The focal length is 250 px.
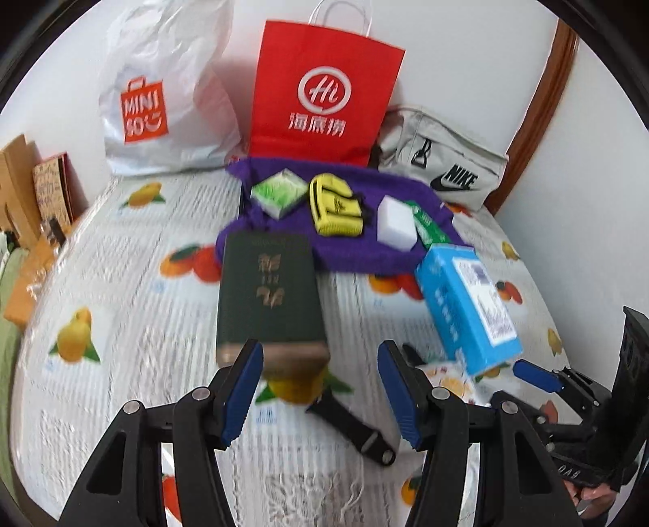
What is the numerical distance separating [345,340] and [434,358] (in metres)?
0.107

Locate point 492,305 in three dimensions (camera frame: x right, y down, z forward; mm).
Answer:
(199, 28, 239)

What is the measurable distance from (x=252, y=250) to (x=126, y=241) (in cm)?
19.8

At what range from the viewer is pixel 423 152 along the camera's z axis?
41.2cm

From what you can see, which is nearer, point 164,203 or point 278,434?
point 278,434

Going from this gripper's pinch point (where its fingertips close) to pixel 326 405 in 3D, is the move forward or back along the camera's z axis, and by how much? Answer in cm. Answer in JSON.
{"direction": "forward", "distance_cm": 6.4}

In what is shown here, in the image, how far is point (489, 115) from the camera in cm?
44.4

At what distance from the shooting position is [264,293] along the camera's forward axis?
180mm

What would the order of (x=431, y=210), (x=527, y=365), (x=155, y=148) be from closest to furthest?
1. (x=527, y=365)
2. (x=155, y=148)
3. (x=431, y=210)

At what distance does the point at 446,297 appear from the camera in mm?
256

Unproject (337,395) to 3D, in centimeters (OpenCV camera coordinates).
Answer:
(1.5, 10.2, 20.6)

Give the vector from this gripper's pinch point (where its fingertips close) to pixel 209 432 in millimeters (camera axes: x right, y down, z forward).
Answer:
(-34, 12, -70)

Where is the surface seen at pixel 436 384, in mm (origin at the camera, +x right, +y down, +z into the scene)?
(108, 96, 200)

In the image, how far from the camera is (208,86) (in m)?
0.245

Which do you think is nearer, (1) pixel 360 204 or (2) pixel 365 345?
(2) pixel 365 345

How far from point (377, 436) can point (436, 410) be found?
0.147 meters

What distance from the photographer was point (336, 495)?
0.486 feet

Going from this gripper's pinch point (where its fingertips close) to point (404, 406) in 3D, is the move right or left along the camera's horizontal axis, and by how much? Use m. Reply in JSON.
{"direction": "right", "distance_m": 0.030}

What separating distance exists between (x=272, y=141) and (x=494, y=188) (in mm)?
520

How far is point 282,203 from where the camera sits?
0.308m

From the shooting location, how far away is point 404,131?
39.7 cm

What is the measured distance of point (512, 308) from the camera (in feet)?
1.105

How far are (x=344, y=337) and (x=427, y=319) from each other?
114mm

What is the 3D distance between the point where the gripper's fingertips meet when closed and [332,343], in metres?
0.110

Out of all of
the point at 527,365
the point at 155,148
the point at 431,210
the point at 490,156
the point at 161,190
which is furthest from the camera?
the point at 490,156

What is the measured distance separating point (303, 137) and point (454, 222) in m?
0.340

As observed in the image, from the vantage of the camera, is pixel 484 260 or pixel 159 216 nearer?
pixel 159 216
